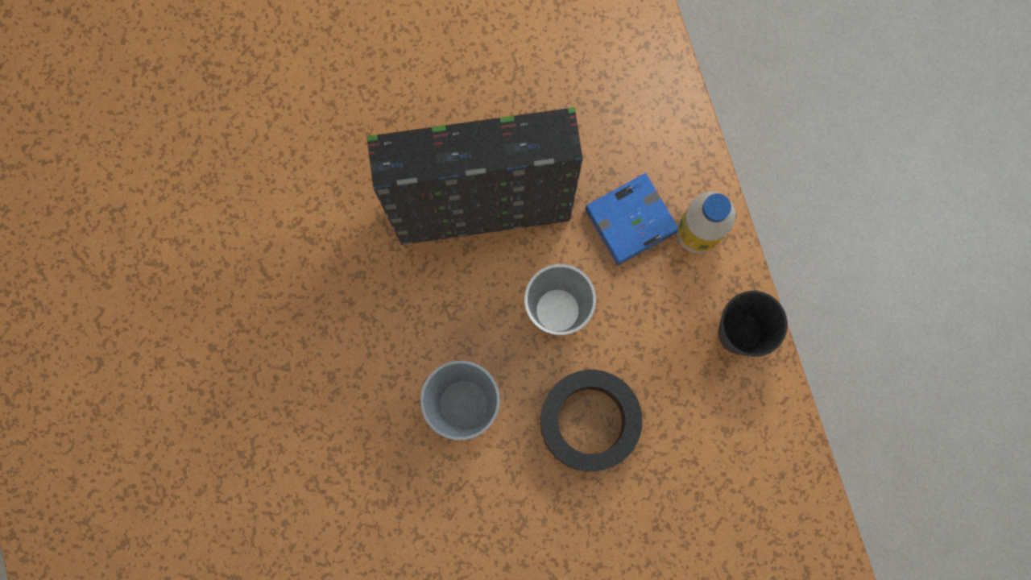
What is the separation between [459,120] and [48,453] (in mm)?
622

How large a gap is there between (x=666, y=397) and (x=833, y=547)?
0.255m

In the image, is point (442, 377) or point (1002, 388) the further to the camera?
point (1002, 388)

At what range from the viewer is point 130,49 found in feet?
4.851

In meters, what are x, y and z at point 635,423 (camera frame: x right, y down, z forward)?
(0.135, 0.151, 1.360)

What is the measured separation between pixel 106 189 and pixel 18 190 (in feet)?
0.350

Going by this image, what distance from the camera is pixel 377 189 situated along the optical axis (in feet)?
3.819

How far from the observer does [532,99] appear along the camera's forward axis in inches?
57.81

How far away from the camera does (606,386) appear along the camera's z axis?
4.485 feet

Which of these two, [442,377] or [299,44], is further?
[299,44]

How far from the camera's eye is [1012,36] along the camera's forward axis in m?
2.221

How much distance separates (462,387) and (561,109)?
0.392 meters

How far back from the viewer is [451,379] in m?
1.393

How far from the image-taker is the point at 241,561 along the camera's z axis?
1.384 metres

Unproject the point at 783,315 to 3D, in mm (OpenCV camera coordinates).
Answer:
(298, 28, 1342)

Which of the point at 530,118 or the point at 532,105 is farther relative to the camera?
the point at 532,105

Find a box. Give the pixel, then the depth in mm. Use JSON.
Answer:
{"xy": [478, 175], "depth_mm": 1165}

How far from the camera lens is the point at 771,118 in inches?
86.53
